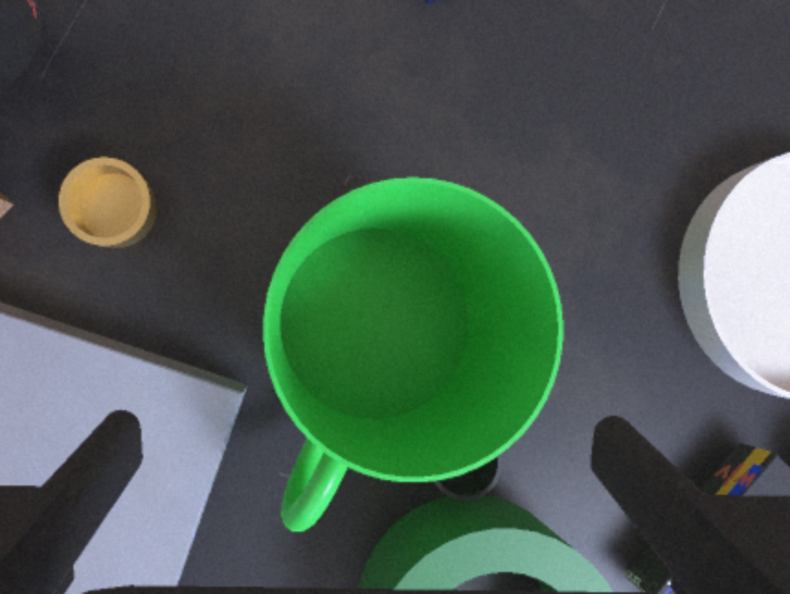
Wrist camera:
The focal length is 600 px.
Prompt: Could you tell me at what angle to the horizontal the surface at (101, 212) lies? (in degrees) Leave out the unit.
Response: 0

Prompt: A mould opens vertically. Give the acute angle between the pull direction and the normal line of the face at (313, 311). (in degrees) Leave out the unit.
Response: 0

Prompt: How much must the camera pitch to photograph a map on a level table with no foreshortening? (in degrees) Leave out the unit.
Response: 10

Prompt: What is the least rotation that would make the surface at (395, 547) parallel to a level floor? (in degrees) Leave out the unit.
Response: 90

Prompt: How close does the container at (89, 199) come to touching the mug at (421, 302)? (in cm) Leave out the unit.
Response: 6.8

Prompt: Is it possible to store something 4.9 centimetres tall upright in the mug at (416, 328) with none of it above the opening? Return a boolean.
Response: True

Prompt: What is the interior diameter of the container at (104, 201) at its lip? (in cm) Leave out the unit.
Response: 3.3

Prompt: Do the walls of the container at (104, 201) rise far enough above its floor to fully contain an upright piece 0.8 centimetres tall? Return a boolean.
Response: True

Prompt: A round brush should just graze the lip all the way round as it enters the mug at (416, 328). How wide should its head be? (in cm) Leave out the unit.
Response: 9.6

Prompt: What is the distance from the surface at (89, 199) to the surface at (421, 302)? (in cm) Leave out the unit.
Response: 16.5

